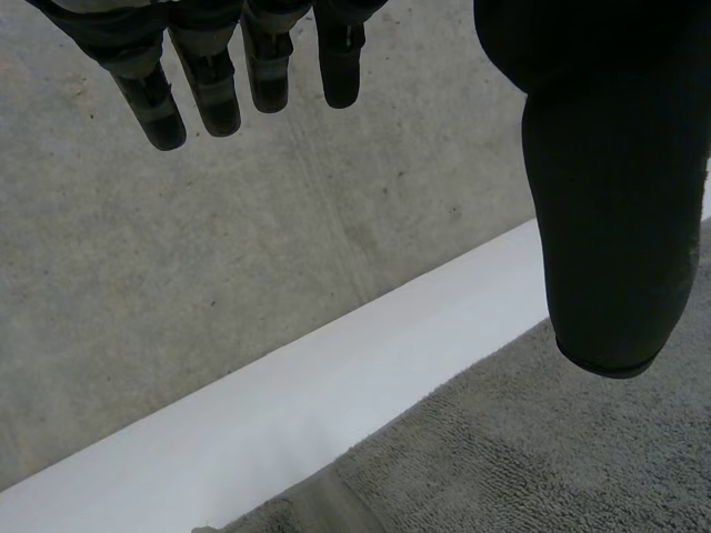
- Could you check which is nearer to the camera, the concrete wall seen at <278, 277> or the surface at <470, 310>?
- the surface at <470, 310>
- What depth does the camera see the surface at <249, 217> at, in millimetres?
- 614mm
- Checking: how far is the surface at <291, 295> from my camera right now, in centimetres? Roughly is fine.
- 64cm
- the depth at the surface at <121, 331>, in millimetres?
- 558mm
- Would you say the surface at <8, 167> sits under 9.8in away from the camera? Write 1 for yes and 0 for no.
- 0
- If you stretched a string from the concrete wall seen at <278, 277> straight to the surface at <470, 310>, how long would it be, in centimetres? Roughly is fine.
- 28cm
